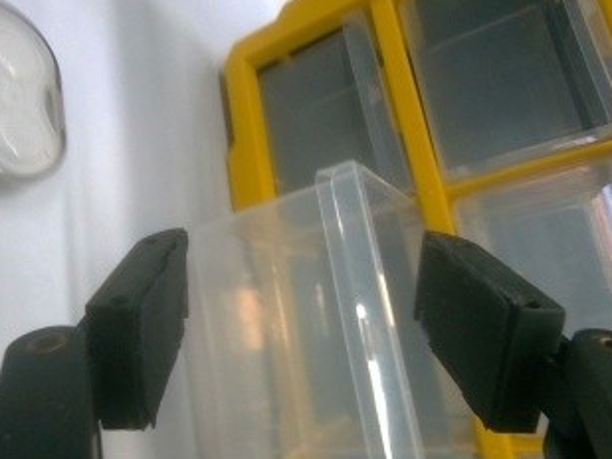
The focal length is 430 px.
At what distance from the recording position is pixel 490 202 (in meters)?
0.221

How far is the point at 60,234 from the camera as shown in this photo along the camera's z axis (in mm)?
153

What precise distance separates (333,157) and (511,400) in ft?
0.650

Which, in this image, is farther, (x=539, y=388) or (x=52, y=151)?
(x=52, y=151)

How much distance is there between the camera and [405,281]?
22.3 cm

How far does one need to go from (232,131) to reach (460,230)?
0.158 m

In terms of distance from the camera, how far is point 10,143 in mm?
126

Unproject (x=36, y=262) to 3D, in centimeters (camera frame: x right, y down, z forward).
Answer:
(-9.5, 1.2, 14.2)

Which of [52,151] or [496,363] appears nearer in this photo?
[496,363]

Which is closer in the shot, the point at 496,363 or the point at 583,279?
the point at 496,363

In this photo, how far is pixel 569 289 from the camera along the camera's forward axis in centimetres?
20.3

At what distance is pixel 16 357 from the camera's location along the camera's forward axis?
0.057 meters

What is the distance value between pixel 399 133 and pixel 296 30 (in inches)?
3.75

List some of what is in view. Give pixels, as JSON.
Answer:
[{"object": "clear plastic drawer", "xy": [339, 319]}]

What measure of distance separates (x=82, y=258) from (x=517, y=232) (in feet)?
0.641

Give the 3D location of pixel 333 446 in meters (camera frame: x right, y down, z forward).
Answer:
(0.009, 0.074, 0.148)

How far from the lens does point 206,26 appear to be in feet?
0.969

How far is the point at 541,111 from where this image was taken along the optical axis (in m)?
0.215
